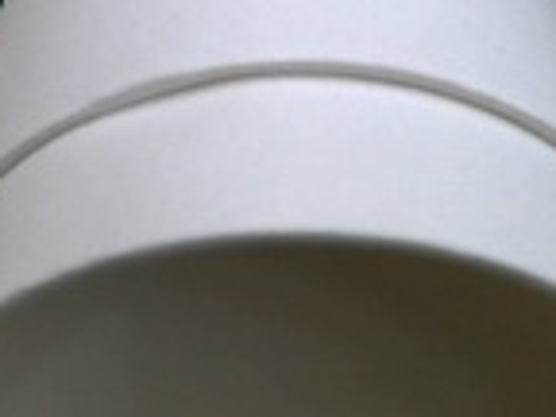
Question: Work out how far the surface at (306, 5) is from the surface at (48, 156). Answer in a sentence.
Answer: Going straight from the surface at (306, 5) to the surface at (48, 156) covers 22mm.

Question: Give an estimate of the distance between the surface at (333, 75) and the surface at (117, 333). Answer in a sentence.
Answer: Measured point to point, the surface at (333, 75) and the surface at (117, 333) are 26mm apart.

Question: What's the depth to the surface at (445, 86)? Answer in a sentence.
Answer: The camera sees the surface at (445, 86) at a depth of 61mm.

